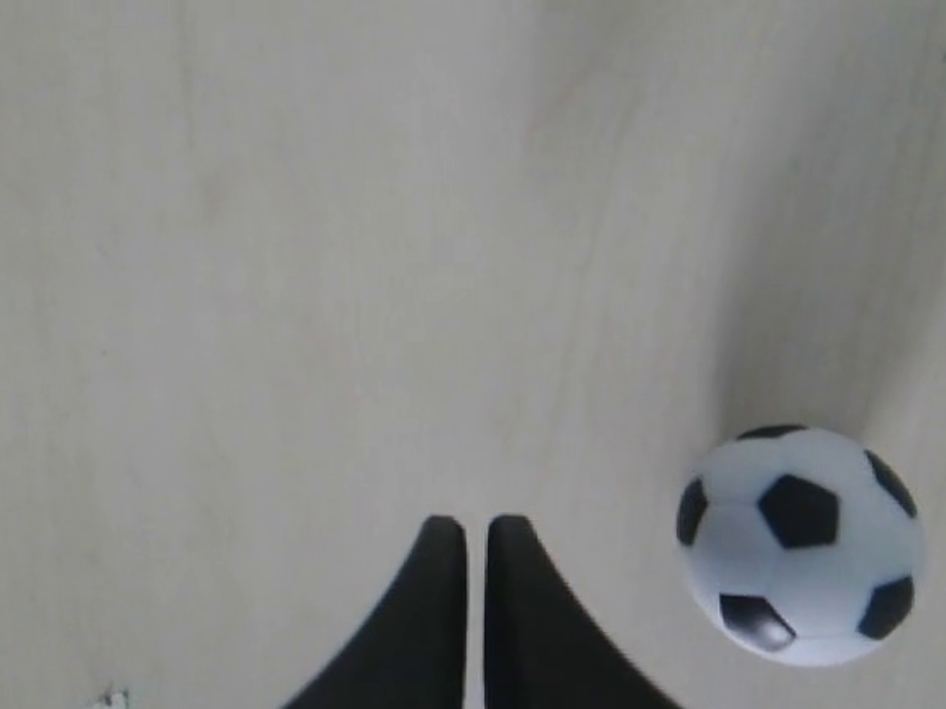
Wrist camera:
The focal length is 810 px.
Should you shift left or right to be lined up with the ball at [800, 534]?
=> It's right for the ball at [800, 534].
